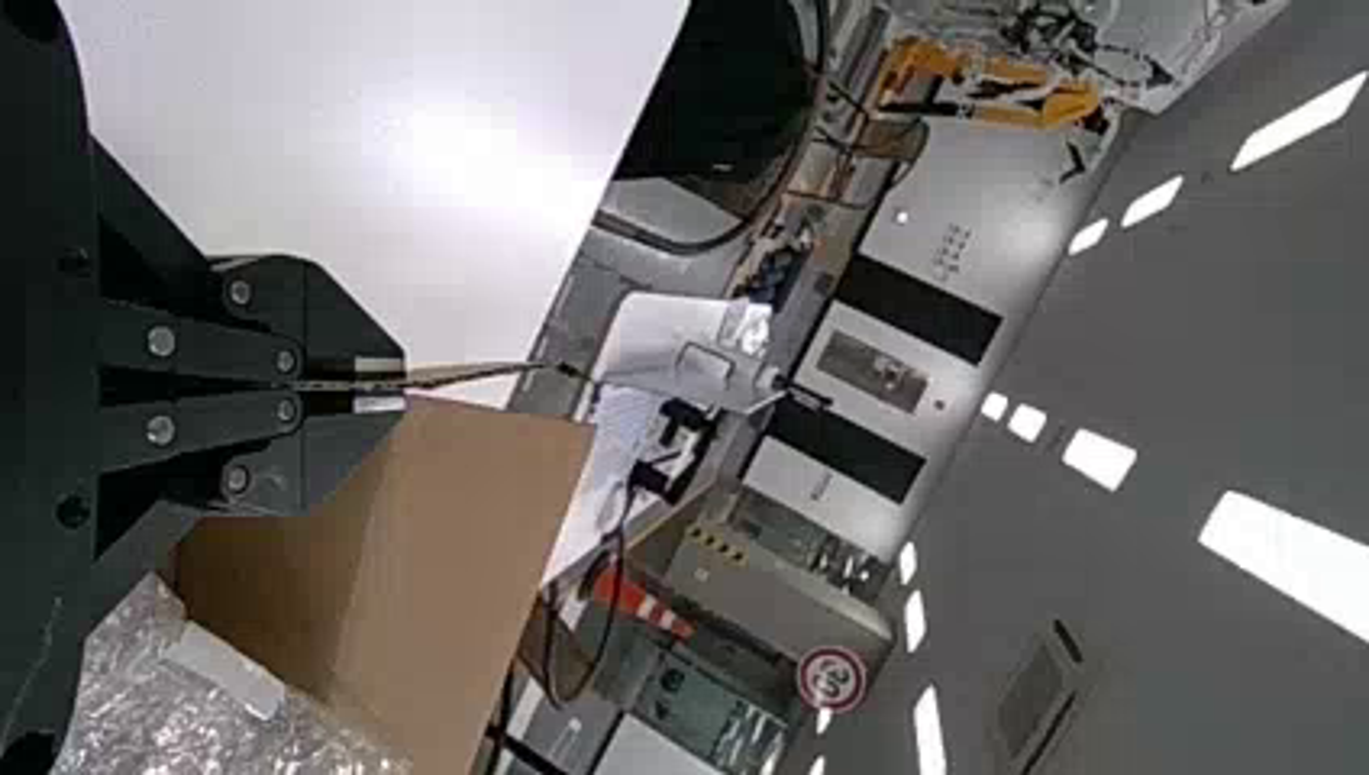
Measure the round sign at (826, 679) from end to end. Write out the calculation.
Real size ≈ 45.5 cm
Endpoints: (799, 679), (866, 679)
Size in pixels = 866 − 799 = 67 px
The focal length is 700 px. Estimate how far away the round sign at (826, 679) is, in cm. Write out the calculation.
Depth = focal length × real size / size in pixels = 700 × 45.5 / 67 = 475.4 cm
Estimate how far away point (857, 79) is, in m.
4.808
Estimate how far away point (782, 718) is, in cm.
1211.7
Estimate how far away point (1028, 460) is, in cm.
650.5
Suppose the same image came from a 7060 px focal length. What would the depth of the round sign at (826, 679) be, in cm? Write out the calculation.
Depth = focal length × real size / size in pixels = 7060 × 45.5 / 67 = 4794.5 cm
